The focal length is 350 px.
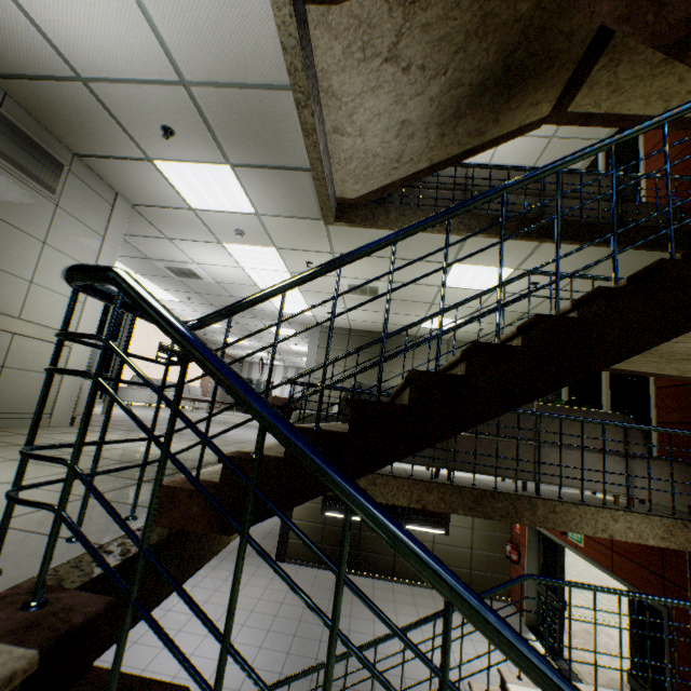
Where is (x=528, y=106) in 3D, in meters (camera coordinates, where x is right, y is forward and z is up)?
(2.34, 4.42, 3.06)

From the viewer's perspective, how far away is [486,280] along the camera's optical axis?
6141mm

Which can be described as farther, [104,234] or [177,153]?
[104,234]

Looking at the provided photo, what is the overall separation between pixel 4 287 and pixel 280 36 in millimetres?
3705

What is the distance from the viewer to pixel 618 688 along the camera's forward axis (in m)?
6.20

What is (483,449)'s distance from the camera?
4.35m

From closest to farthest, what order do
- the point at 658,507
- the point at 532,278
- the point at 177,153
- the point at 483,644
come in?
the point at 177,153 < the point at 658,507 < the point at 532,278 < the point at 483,644

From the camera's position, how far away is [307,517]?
9.70 meters

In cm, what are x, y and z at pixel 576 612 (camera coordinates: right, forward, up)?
(677, 1015, -785)

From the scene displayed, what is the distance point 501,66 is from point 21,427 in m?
6.63

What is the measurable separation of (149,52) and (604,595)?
17343mm

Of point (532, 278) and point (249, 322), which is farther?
point (249, 322)

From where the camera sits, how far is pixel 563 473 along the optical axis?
423 cm

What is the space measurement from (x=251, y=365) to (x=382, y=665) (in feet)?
62.4

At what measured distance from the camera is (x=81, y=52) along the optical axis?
2.91 metres

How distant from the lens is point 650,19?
1.22 metres

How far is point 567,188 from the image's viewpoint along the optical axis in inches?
198

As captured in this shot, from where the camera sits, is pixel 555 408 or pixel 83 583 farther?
pixel 555 408

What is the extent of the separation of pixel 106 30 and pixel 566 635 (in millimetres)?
12291

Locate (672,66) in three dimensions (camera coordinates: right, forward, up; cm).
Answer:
(380, 402, 324)

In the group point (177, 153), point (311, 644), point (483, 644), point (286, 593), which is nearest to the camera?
point (177, 153)

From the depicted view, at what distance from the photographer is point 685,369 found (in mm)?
3637

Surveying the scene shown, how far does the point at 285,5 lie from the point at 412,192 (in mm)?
3215
